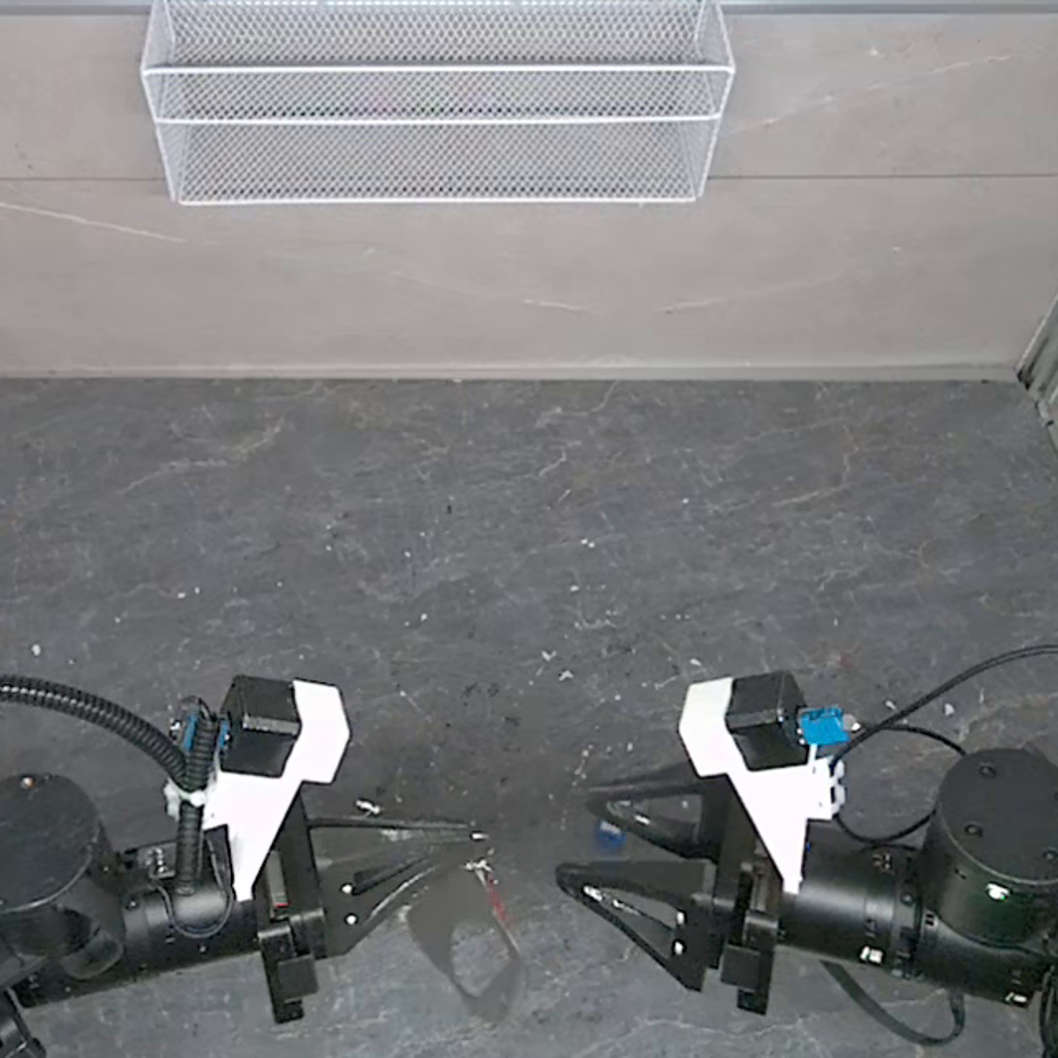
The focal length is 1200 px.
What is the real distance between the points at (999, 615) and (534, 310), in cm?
51.2
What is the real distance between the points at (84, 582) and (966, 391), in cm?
89.6
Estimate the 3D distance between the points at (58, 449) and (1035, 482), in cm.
94.7
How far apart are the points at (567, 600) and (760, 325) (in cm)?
37.9
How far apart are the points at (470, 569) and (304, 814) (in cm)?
55.9
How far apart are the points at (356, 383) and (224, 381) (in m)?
0.136
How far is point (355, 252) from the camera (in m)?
1.150
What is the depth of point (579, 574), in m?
1.077
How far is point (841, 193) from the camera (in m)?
1.095
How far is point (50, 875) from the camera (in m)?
0.450
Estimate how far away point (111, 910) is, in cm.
48.6
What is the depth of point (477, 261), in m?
1.156
